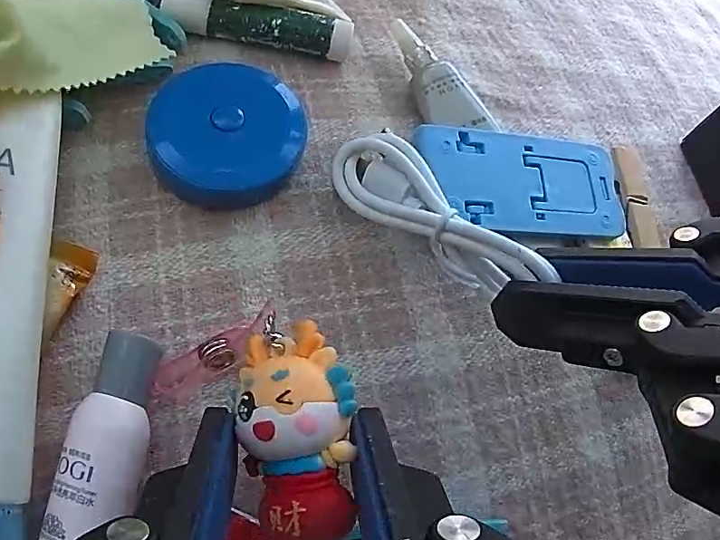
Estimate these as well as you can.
<question>If you had to point to where the blue lid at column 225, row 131 is, would you point left or right of centre?</question>
<answer>left</answer>
<question>Which way should the blue lid be pushed to move it toward the nearest side edge of the photo, right or left?</question>
<answer>left</answer>
